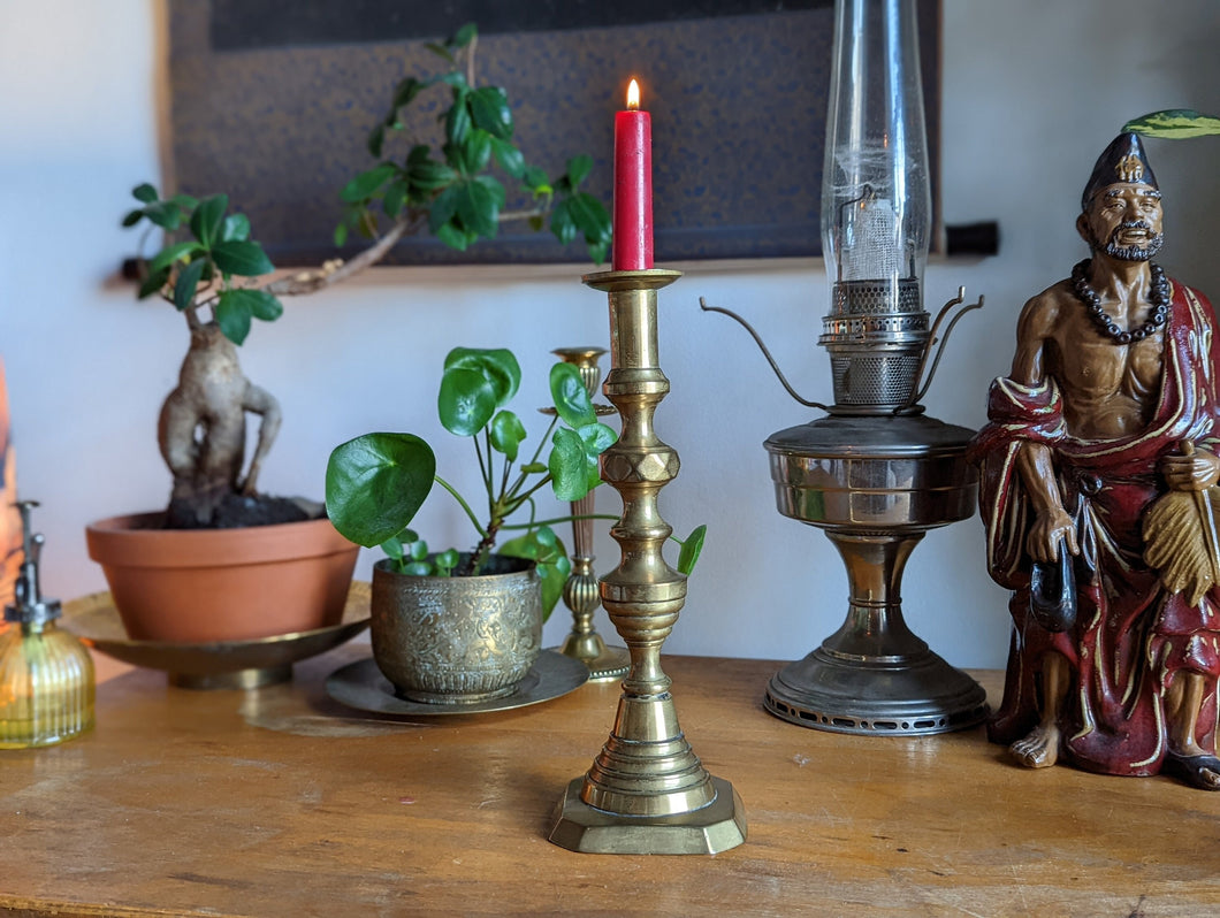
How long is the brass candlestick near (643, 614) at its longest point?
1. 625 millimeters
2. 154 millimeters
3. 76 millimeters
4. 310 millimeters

4.

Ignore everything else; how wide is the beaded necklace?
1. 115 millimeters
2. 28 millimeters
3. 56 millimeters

3.

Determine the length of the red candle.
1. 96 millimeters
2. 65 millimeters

1.

